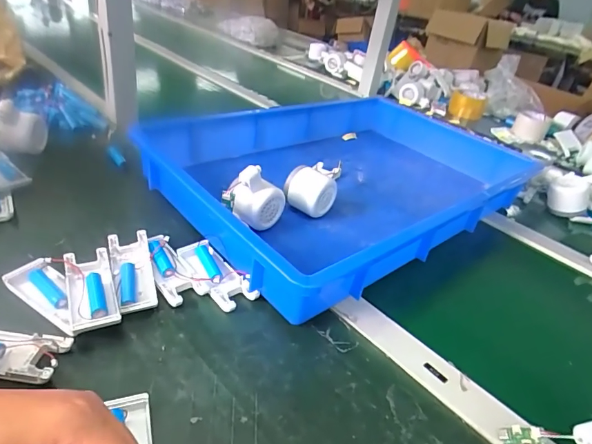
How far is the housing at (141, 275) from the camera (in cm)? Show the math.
Endpoints: (114, 234), (128, 313)
True span ≈ 8.2 cm
Apparent span = sqrt((128 - 114)^2 + (313 - 234)^2) = 80 px
Focal length ≈ 400 px
Distance = focal length * true span / apparent span = 400 * 8.2 / 80 = 41.0 cm
